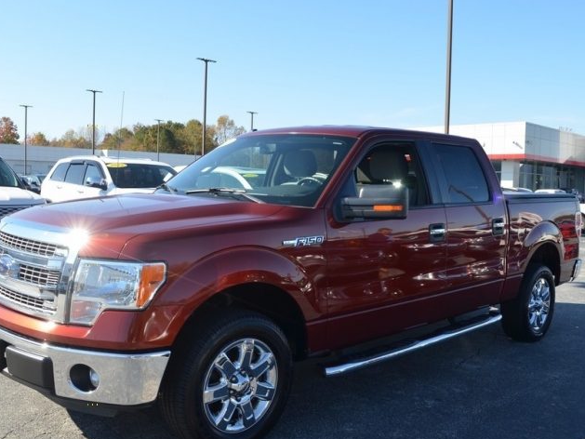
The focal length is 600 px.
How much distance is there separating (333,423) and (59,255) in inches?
81.4

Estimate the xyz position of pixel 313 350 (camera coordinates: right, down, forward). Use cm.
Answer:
(14, 86, 396)

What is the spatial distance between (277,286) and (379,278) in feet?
3.18

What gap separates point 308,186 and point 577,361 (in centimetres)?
337

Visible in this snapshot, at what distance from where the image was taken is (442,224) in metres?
4.83

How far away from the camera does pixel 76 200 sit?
4.20 meters

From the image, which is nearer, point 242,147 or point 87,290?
point 87,290

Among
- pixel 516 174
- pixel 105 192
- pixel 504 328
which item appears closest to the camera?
pixel 504 328

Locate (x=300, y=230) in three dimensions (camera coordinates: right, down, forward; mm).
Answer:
(51, 67, 3764)

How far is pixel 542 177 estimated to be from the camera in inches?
1676

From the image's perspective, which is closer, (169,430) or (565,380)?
(169,430)

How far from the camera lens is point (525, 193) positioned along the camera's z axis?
632cm

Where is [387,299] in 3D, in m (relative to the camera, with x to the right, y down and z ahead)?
(0.68, 0.57, 4.38)

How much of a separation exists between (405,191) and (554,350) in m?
3.26

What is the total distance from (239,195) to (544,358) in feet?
11.5

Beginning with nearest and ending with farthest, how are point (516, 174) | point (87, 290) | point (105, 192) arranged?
point (87, 290) < point (105, 192) < point (516, 174)

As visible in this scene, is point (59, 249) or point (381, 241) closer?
point (59, 249)

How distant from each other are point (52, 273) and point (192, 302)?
2.58 feet

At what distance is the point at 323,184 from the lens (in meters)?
4.13

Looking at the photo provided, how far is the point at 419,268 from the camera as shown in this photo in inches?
182

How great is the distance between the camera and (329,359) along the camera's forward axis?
13.8 feet

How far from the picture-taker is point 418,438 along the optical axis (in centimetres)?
383

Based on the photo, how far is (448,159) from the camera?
5.27 meters
